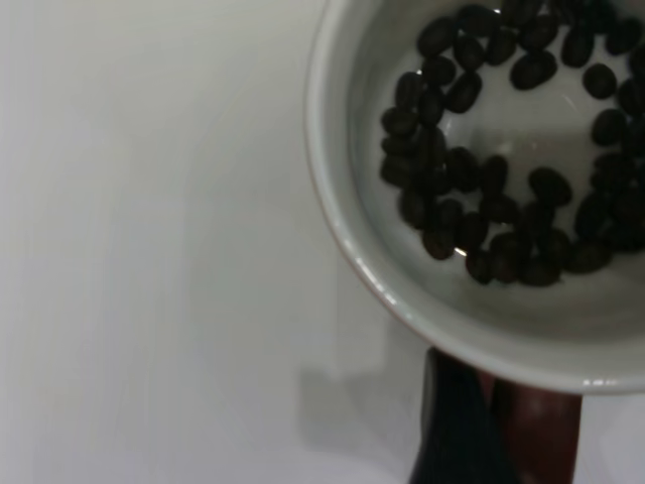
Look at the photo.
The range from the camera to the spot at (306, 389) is 15.7 cm.
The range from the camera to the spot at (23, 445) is 17.8 cm.
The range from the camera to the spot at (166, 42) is 16.1 cm.
